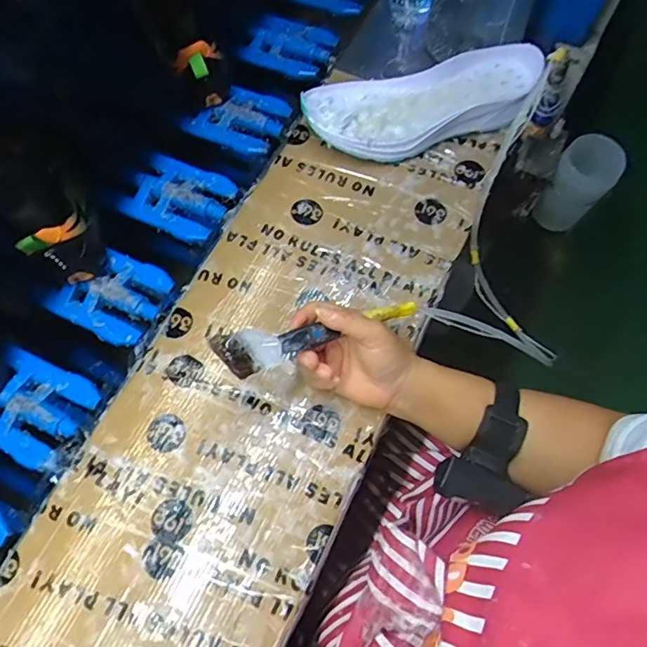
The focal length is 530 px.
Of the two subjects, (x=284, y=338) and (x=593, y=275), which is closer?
(x=284, y=338)

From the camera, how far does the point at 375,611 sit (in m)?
0.427

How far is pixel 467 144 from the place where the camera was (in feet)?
2.065

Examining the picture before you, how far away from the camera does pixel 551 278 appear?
1.128 m

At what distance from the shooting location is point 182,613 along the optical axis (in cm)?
42.1

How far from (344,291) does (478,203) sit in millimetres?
178

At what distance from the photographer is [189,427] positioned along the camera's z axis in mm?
479

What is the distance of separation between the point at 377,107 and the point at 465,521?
45.4 centimetres

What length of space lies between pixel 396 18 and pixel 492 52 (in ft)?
0.493

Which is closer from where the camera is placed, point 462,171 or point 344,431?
point 344,431

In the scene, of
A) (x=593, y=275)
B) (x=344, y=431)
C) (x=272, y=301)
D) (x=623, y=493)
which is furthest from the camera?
(x=593, y=275)

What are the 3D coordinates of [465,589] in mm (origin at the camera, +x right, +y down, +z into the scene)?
(78, 146, 288)

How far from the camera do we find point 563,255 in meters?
1.034

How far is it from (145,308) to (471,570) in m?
0.417

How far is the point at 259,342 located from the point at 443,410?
0.558 ft

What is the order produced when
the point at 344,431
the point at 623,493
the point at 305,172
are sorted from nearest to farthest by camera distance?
the point at 623,493
the point at 344,431
the point at 305,172

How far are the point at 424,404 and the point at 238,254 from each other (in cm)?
24.8

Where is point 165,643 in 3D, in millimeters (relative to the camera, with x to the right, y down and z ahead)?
(-124, 251, 413)

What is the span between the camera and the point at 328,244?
560 millimetres

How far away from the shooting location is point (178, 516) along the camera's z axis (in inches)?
17.66

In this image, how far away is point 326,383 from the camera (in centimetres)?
44.5

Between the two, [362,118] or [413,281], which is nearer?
[413,281]

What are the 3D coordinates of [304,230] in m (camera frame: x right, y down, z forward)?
(-0.021, -0.100, 0.566)
